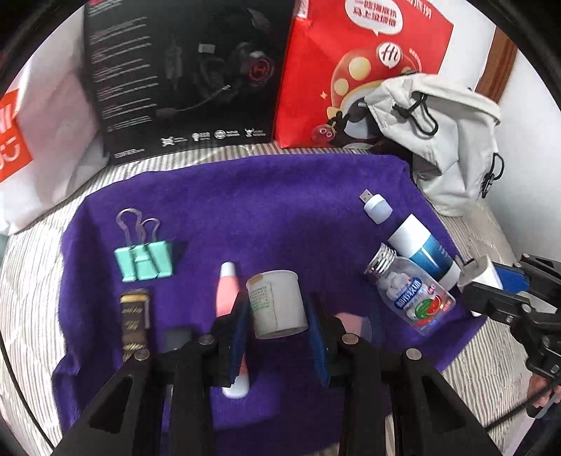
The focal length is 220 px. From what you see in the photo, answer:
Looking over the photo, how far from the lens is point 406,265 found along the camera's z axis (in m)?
0.14

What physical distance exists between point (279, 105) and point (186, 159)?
0.408ft

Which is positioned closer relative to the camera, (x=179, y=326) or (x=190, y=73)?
(x=179, y=326)

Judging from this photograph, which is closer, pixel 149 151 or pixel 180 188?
pixel 180 188

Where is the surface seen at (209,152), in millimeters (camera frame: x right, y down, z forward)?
(-80, -107, 230)

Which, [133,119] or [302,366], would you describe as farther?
[133,119]

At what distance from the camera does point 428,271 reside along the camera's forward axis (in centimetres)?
14.7

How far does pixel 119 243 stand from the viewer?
0.14 m

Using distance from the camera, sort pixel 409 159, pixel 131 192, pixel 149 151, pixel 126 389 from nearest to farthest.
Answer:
1. pixel 126 389
2. pixel 131 192
3. pixel 149 151
4. pixel 409 159

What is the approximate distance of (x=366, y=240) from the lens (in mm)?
184

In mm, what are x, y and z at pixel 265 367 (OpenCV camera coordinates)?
(-7, 78, 120)

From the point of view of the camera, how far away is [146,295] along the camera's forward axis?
126mm

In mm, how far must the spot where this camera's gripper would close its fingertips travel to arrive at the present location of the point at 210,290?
47

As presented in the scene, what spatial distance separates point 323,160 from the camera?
0.623 feet

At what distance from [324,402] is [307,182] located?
182mm

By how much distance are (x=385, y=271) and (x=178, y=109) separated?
24.5 centimetres

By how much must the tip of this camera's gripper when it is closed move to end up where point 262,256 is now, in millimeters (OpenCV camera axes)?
(-11, -25, 31)

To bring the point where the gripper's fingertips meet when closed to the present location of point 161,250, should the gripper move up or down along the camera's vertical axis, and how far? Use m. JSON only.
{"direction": "up", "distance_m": 0.030}

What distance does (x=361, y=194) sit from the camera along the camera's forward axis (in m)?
0.20

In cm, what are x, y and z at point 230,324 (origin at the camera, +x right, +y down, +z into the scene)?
(-2.0, 3.5, 8.8)

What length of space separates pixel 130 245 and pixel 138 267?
2.9 cm

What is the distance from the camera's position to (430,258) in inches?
5.78

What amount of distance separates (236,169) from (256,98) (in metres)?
0.10

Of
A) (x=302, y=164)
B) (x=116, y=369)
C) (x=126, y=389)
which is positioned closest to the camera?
(x=126, y=389)

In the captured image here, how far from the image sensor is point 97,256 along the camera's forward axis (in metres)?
0.13

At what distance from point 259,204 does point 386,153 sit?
0.738 ft

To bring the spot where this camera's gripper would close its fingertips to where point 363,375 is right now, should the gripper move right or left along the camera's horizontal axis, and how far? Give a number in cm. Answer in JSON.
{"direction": "right", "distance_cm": 2.9}
